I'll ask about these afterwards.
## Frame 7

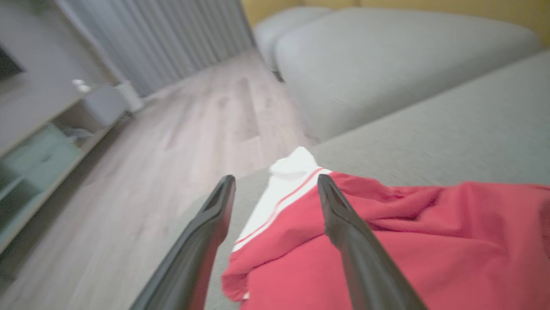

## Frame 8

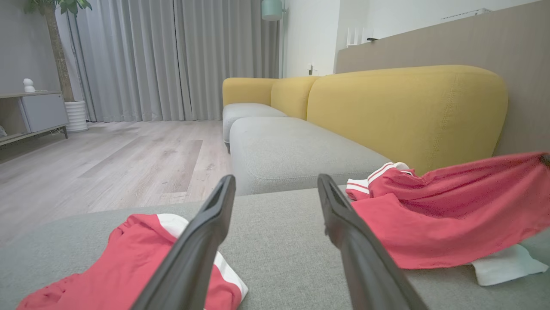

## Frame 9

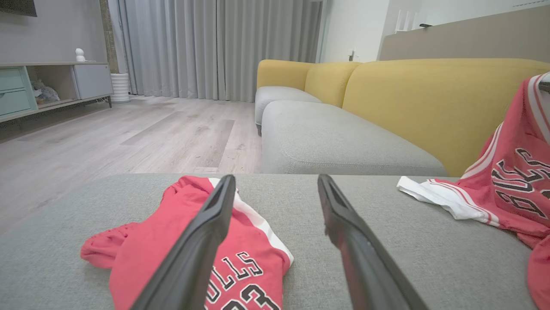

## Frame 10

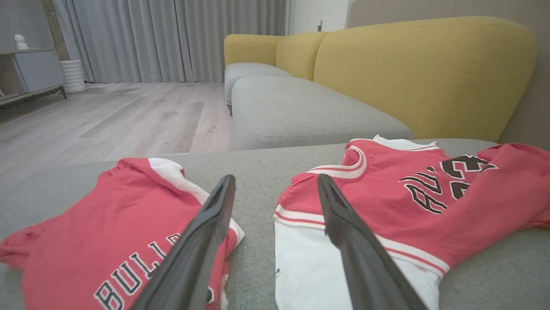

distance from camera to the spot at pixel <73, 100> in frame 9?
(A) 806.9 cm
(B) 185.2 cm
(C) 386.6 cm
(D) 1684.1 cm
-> (B)
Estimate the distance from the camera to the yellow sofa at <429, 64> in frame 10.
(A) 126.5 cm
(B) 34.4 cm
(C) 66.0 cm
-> (C)
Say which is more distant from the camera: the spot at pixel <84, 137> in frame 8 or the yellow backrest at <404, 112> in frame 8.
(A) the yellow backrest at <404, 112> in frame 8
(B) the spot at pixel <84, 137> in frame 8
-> (B)
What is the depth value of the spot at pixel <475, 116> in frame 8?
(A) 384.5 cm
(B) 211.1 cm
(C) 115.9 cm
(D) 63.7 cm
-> (D)
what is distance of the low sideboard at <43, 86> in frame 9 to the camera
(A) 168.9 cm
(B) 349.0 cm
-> (A)
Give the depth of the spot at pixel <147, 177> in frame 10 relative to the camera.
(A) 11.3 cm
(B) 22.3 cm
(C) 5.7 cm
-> (B)
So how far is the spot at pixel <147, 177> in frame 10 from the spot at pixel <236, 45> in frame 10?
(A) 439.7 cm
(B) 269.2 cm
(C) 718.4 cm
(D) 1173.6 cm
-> (B)
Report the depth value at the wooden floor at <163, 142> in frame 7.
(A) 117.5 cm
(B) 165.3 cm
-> (B)
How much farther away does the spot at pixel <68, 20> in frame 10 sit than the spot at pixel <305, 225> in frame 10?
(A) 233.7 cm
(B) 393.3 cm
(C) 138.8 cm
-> (A)
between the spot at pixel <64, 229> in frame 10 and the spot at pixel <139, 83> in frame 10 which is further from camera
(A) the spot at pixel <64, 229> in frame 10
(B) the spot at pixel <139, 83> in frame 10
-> (B)
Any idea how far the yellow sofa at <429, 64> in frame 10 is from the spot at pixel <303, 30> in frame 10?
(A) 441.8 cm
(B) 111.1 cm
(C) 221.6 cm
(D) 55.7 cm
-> (C)
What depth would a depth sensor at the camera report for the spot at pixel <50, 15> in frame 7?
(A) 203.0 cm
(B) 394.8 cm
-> (A)
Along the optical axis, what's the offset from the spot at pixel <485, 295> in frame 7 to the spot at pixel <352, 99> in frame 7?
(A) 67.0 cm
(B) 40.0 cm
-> (B)
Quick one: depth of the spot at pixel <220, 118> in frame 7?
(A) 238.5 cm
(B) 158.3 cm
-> (B)
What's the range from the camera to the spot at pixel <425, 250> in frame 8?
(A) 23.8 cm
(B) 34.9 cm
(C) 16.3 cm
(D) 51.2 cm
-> (A)
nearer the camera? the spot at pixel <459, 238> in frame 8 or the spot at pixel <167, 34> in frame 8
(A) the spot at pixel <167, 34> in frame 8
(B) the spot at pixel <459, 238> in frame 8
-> (B)
